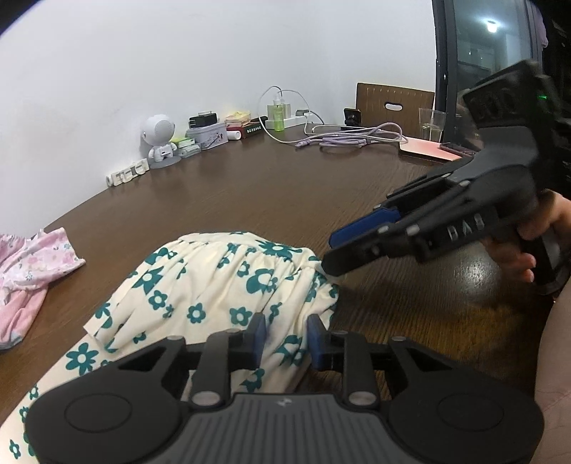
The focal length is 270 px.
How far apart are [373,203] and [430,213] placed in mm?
210

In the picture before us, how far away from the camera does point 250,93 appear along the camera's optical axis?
80.6cm

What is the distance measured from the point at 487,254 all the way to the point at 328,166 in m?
0.319

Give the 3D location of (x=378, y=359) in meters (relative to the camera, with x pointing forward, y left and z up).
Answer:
(0.093, -0.036, -0.040)

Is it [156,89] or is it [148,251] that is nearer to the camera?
[148,251]

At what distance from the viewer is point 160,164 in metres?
0.570

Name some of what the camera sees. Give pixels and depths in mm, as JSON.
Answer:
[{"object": "cream floral-print garment", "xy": [214, 286], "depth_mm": 172}, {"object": "white robot figurine", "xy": [160, 141], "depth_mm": 545}]

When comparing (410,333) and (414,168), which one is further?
(414,168)

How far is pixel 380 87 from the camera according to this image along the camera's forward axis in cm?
104.9

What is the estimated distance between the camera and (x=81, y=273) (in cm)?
24.6

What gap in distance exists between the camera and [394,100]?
3.396 ft

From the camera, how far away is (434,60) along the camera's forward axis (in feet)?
3.318

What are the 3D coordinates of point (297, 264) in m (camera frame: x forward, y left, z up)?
(0.191, -0.009, -0.005)

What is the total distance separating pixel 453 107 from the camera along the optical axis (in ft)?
3.615

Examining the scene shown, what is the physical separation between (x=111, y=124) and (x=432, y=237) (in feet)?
2.190

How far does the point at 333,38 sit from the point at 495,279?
156.2cm

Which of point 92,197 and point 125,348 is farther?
point 92,197

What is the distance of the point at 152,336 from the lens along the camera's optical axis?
6.08 inches
